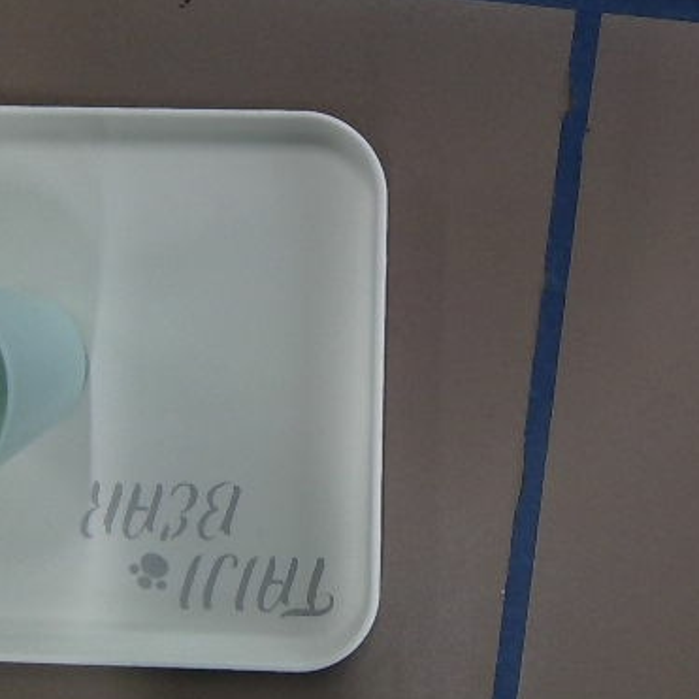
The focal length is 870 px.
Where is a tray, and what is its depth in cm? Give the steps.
Position in the image: (191, 522)
Edge pixels: (93, 663), (103, 109)
Size in pixels = √((103 - 93)² + (663 - 109)²) = 554 px
Physical size ≈ 22.4 cm
Depth = focal length × physical size / size in pixels = 870 × 22.4 / 554 = 35.2 cm
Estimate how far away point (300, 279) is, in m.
0.35
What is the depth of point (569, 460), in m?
0.35
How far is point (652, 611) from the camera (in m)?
0.36
